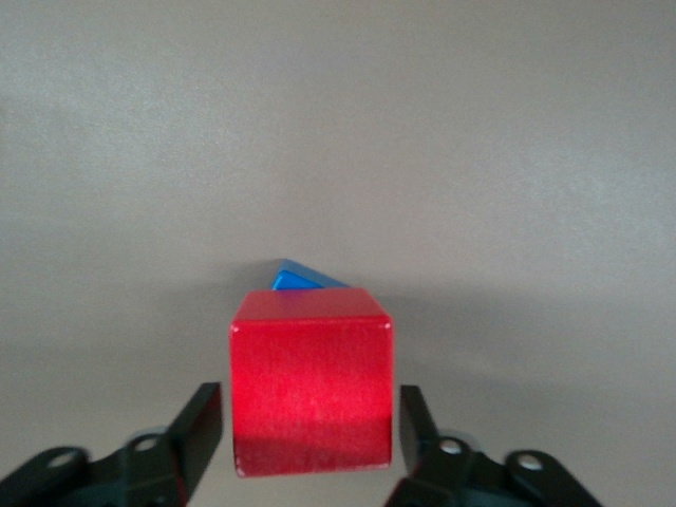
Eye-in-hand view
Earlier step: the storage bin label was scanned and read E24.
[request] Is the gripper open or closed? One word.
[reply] Open
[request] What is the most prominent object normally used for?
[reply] Stacking or building
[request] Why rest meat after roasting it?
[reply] Resting lets the juices settle so the meat stays moist when it is sliced.
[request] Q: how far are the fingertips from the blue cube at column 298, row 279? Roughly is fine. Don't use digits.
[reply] fifty-three millimetres
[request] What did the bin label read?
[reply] E24
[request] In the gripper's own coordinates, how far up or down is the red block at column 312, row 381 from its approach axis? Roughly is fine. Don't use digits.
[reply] up twenty-five millimetres
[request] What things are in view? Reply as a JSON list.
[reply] ["red block", "partly hidden blue object", "black gripper jaws", "grey surface"]
